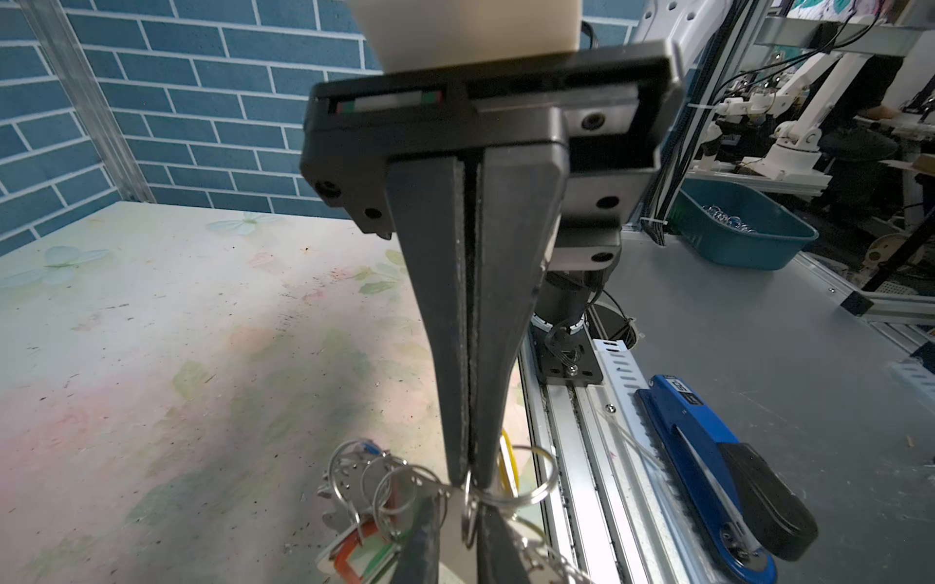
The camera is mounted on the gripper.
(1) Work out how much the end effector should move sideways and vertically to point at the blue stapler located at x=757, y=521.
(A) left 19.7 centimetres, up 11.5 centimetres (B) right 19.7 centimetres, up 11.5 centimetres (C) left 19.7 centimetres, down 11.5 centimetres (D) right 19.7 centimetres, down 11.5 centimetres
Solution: (D) right 19.7 centimetres, down 11.5 centimetres
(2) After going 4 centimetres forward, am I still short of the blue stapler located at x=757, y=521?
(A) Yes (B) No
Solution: (A) Yes
